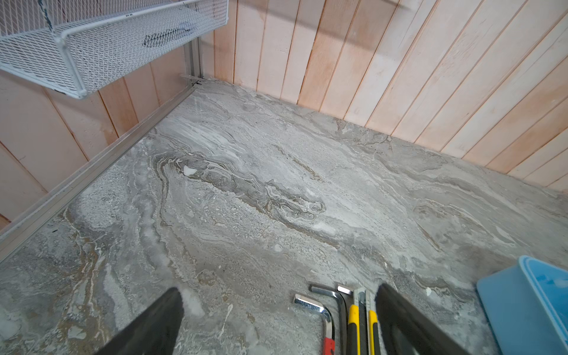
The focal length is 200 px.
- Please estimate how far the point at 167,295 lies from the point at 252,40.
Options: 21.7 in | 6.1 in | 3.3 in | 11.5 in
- 21.7 in
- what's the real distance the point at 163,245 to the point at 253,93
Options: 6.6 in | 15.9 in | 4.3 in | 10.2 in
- 15.9 in
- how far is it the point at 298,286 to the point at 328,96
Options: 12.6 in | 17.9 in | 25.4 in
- 17.9 in
